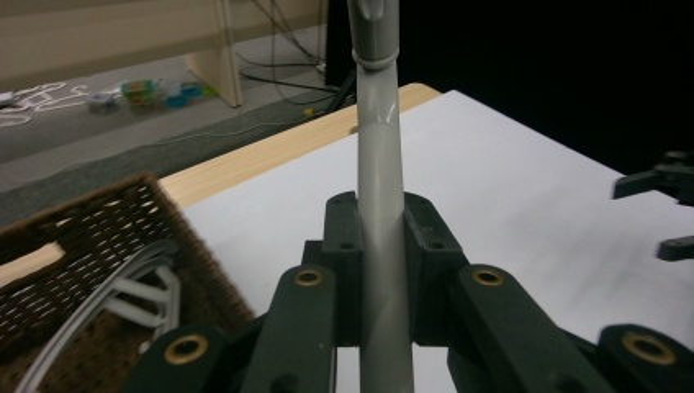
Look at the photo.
1. Tell me the distance between the camera and the surface at column 527, row 97. I need it in centimetres.
109.4 cm.
2. What depth would a depth sensor at the camera report for the surface at column 596, row 190? I need it in centimetres.
53.9 cm.
3. Find the depth of the surface at column 138, row 95. I need it in centimetres.
176.1 cm.
4. For this image, determine the depth of the surface at column 246, row 313. I need it in centimetres.
23.6 cm.
5. How far is the surface at column 540, row 107 away from the surface at column 596, row 190? I need it in centimetres.
62.9 cm.
6. What depth would a depth sensor at the camera report for the surface at column 112, row 297? I need it in centimetres.
32.0 cm.
7. is the surface at column 315, row 69 further away than 90 cm from cam
(Y/N)
Y.
8. What distance separates the surface at column 540, row 107 from the camera? I need it in centimetres.
107.2 cm.
